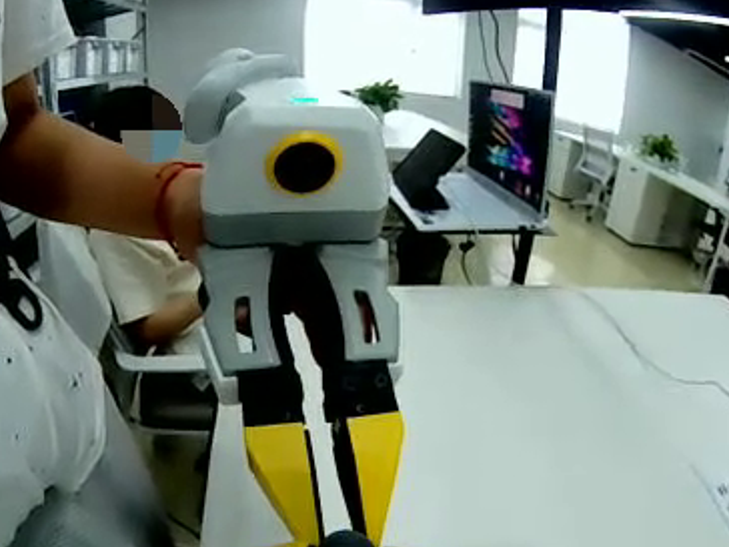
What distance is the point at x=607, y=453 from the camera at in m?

0.403 m

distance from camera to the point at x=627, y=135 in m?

4.281 m

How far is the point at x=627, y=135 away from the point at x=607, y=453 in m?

5.233 m

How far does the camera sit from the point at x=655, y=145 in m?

3.203 m

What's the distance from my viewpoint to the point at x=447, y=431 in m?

0.431 m

